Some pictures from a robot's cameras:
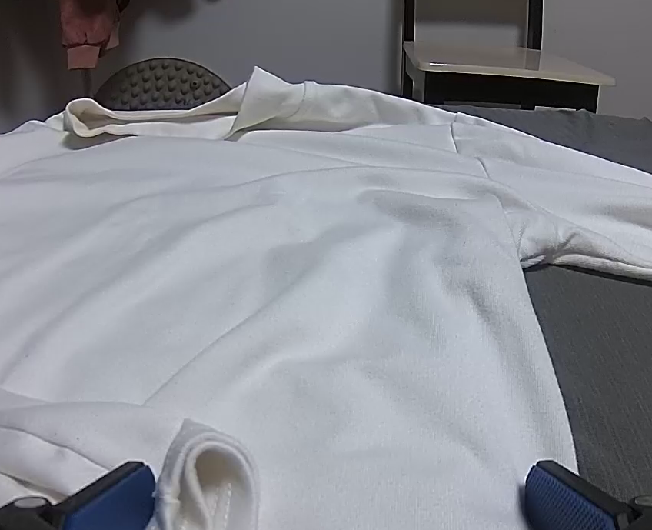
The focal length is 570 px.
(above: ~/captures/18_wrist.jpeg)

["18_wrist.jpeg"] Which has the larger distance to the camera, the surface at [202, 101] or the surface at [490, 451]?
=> the surface at [202, 101]
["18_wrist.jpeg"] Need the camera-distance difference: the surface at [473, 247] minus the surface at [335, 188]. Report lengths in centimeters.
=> -6 centimeters
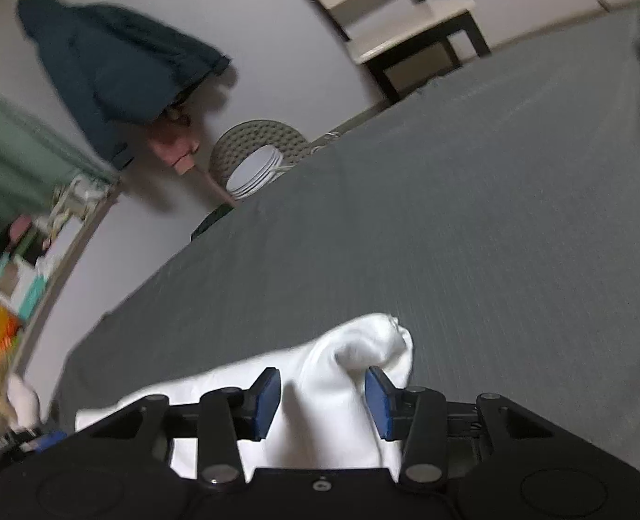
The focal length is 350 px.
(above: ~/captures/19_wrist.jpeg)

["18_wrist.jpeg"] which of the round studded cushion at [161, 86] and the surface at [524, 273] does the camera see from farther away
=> the round studded cushion at [161, 86]
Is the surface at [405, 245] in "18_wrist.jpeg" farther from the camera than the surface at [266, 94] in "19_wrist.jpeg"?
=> no
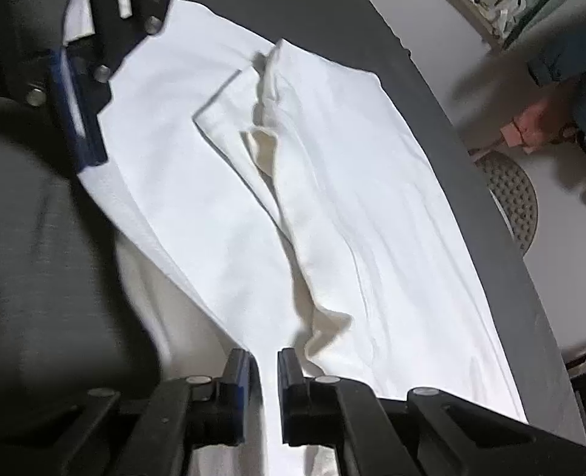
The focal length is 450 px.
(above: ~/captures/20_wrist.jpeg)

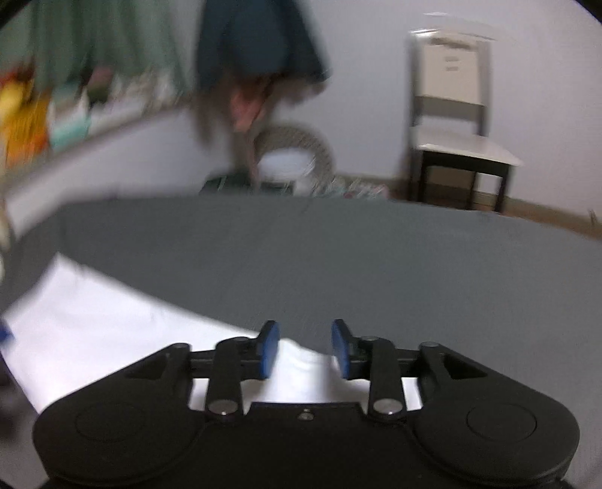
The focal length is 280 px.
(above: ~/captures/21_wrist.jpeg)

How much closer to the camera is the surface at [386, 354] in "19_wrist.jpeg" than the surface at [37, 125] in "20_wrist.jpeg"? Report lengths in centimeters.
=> 3 centimeters
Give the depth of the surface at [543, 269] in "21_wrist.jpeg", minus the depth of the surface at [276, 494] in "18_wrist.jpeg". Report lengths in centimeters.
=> 11 centimeters
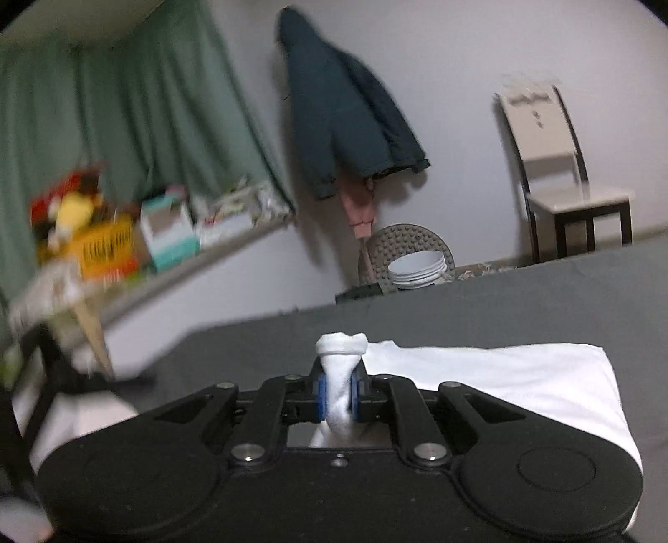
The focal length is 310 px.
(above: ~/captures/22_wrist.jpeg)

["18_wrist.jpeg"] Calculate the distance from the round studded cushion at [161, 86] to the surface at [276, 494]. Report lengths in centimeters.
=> 150 centimeters
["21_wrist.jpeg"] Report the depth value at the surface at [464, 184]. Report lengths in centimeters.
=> 127 centimeters
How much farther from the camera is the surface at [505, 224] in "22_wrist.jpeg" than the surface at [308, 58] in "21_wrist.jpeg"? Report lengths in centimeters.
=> 36 centimeters
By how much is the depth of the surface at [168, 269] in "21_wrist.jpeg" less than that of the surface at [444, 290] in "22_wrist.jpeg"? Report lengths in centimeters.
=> 15 centimeters
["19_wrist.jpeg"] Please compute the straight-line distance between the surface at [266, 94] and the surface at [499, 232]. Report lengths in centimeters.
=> 142 centimeters
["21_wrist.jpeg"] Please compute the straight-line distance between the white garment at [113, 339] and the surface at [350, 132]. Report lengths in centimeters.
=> 142 centimeters
